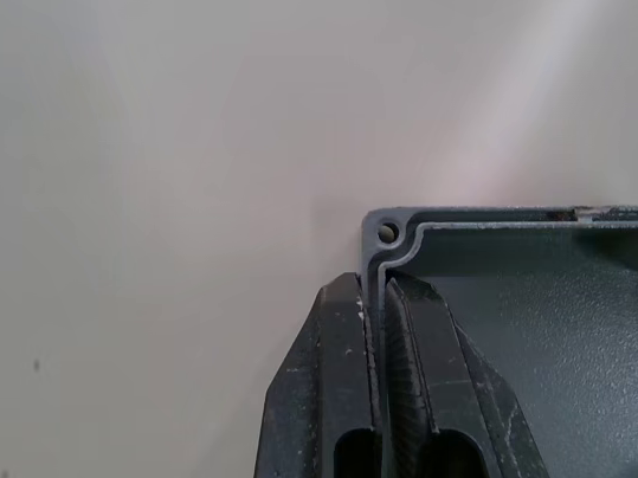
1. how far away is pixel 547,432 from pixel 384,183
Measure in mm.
65
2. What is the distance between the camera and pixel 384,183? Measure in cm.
10.9
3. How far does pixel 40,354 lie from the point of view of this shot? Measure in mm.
105
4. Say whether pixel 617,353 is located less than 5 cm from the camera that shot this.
no
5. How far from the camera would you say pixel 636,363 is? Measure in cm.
9.7
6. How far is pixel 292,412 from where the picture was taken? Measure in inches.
2.4
